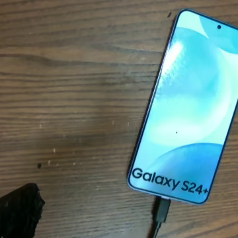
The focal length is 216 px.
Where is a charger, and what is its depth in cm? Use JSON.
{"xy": [160, 213], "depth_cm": 18.7}
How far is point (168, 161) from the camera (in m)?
0.18
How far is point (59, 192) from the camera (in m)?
0.18
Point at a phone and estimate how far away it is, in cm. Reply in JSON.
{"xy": [195, 109], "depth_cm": 18.2}
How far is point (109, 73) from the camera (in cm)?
17.9
